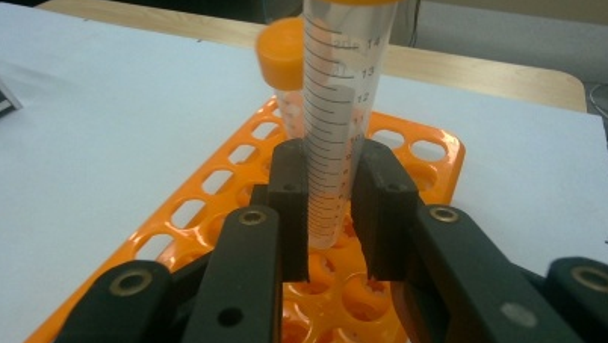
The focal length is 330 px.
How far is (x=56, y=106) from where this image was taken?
0.31m

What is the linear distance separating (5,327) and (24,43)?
1.281ft

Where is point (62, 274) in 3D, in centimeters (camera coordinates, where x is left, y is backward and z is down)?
(14.1, -19.2, 6.0)

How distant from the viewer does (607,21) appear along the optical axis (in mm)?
1079

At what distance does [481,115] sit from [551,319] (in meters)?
0.25

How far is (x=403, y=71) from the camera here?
35.0cm

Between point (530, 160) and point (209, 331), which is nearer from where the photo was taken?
point (209, 331)

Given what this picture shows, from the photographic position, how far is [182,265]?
0.13 metres

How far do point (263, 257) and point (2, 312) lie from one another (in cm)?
20.5

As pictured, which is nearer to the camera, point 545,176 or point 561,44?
point 545,176

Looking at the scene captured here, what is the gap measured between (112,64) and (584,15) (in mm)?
1425

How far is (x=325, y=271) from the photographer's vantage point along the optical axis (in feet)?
0.44

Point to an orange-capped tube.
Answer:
(341, 126)

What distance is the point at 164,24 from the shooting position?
0.47m

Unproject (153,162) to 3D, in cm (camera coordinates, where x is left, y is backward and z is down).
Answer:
(11.6, -25.3, -0.7)

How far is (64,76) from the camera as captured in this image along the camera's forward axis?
1.148ft

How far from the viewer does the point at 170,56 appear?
1.201ft

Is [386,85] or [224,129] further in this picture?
[386,85]
